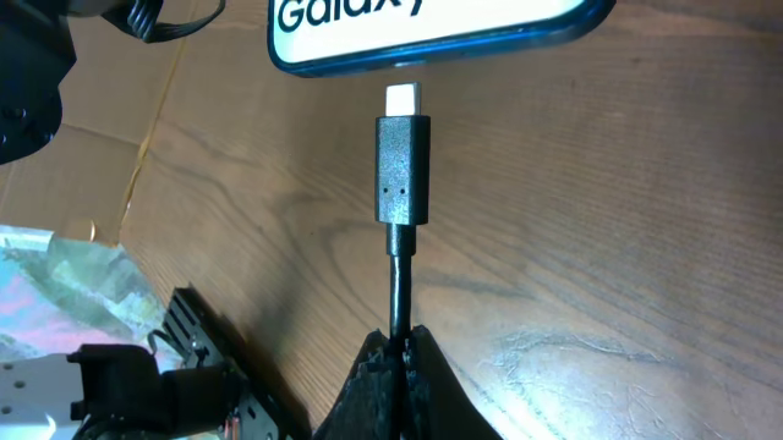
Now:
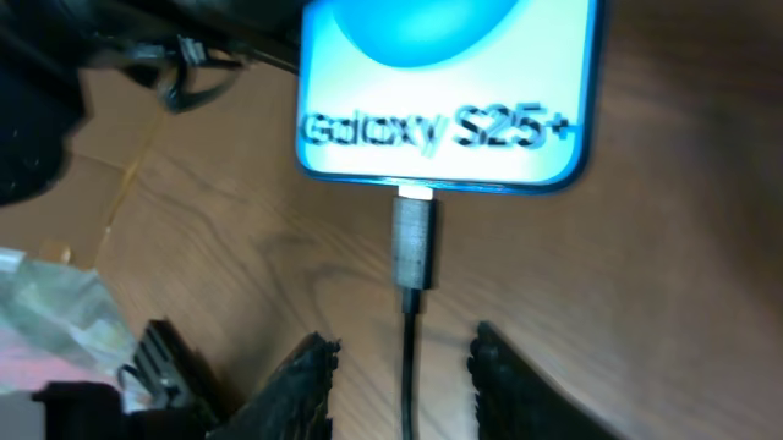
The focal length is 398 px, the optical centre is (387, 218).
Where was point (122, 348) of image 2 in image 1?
[155, 318]
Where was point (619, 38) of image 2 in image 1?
out of view
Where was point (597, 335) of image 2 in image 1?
[626, 269]
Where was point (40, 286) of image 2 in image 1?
[73, 263]
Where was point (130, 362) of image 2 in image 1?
[160, 328]
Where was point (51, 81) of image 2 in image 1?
[27, 21]
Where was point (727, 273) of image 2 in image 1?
[772, 192]
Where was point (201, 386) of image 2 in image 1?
[229, 347]
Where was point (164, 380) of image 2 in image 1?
[193, 343]
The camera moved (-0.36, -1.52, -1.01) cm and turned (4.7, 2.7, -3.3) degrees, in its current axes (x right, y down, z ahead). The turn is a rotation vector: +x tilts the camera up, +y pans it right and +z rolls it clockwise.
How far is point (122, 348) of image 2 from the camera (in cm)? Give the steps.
Match in image 1: (155, 318)
Lens distortion: small
Corrected for the turn = (155, 318) rotated by (-4.7, -2.7, 3.3) degrees = (117, 342)
Parallax in y = 342 - 348 = -6 px, too small to triangulate
Estimated depth: about 85.3 cm
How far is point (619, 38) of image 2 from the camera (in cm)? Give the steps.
Match in image 1: out of view, so can't triangulate
Estimated depth: about 28.6 cm
